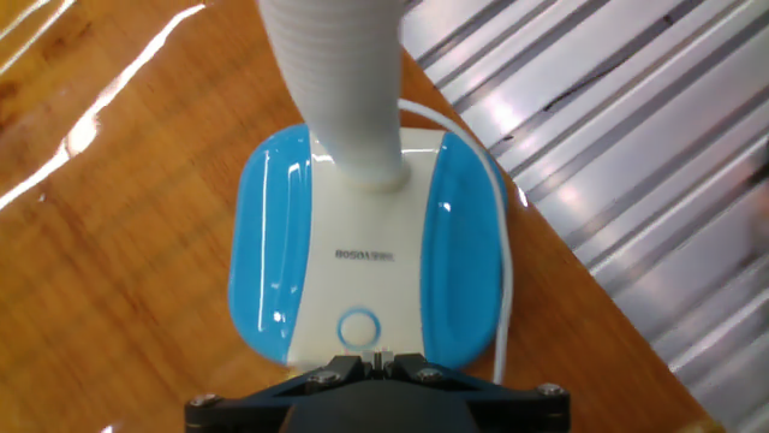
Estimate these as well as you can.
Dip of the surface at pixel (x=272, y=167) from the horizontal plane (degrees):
14°
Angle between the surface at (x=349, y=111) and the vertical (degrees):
7°
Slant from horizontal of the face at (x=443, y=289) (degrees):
13°
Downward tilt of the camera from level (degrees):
85°
